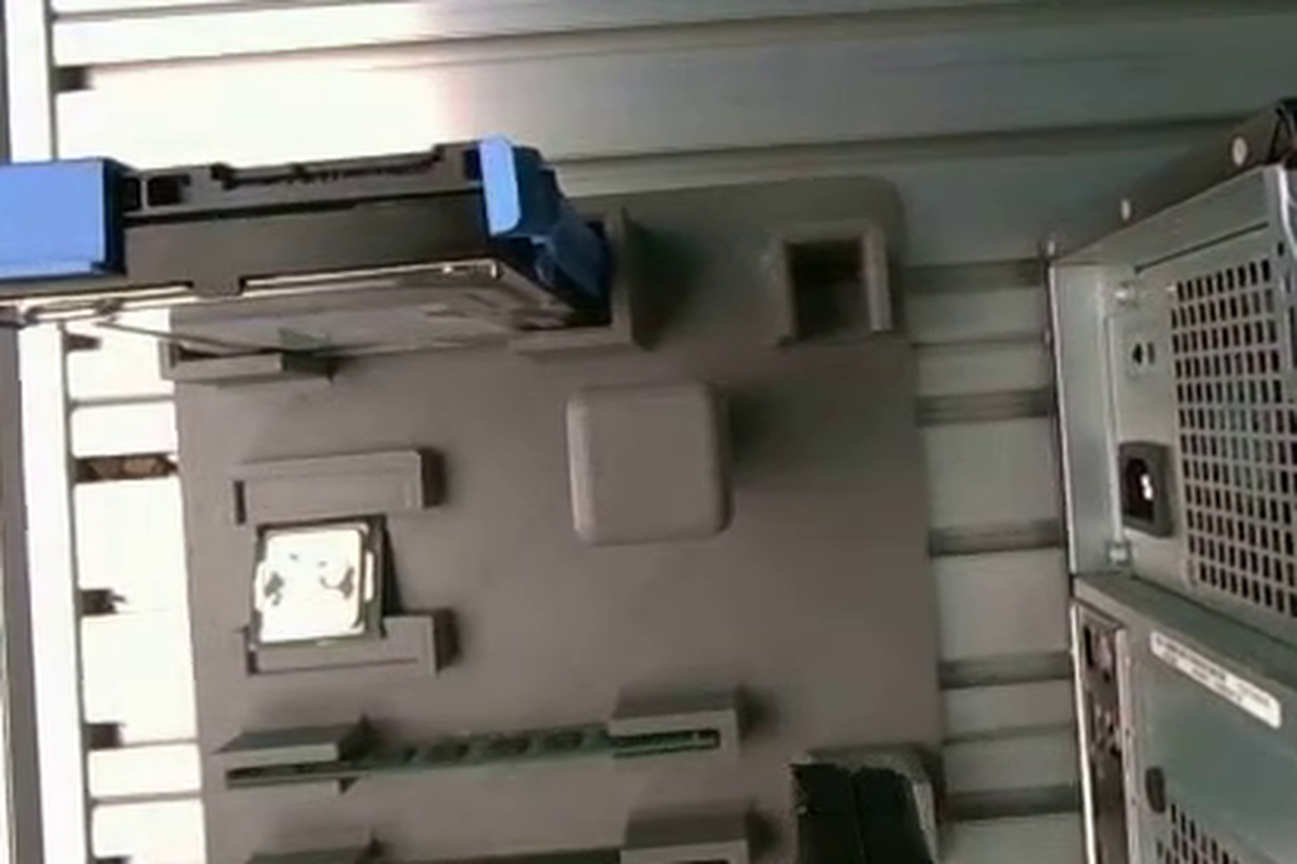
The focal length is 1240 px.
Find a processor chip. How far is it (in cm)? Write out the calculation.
Pixel: (316, 587)
Endpoints: (254, 583), (378, 583)
Size in pixels = 378 - 254 = 124 px
Physical size ≈ 3.6 cm
Depth = focal length · physical size / size in pixels = 1240 · 3.6 / 124 = 36.0 cm
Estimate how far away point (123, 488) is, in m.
0.368
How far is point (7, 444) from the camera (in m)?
0.370
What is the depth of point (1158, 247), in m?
0.303
